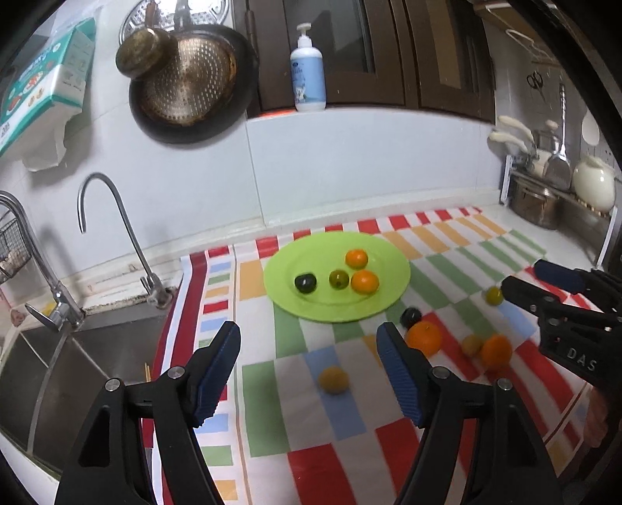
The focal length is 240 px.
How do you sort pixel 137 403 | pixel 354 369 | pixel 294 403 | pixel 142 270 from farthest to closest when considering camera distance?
pixel 142 270 → pixel 354 369 → pixel 294 403 → pixel 137 403

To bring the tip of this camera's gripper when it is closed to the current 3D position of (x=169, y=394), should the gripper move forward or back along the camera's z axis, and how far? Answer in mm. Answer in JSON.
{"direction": "back", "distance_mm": 71}

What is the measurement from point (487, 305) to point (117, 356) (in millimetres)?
570

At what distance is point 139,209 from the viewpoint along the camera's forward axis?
0.368 m

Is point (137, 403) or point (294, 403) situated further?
point (294, 403)

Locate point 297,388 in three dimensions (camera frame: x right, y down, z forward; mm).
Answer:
(-10, 125, 217)

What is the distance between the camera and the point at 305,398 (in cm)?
20.7

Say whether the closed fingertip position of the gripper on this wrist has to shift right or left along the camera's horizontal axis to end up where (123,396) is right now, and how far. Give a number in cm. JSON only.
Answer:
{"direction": "left", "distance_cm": 6.5}

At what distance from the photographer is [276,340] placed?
274 mm

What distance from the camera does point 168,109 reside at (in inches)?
10.37

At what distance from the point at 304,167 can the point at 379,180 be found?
163mm

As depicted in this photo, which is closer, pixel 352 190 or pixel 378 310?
pixel 378 310

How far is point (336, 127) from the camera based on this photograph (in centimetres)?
38.6

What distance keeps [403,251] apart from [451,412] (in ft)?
1.239

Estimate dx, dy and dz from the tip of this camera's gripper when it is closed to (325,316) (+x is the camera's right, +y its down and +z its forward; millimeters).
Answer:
(21, 27, 148)

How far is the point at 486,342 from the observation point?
192mm

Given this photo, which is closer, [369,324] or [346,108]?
[369,324]

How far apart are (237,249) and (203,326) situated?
0.181 meters

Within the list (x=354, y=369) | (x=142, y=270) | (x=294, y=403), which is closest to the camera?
(x=294, y=403)

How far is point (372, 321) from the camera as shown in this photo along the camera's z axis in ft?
0.918

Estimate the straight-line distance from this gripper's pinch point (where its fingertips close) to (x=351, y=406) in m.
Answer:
0.125

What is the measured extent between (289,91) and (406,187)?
32.5cm

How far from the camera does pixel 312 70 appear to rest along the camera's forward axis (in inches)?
12.59

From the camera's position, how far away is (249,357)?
0.255 meters

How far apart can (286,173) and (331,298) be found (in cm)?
24.3

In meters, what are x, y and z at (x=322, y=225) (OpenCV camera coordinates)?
(0.028, -0.077, 0.468)

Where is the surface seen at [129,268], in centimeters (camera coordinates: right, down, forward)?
(-38.2, 0.9, 40.6)
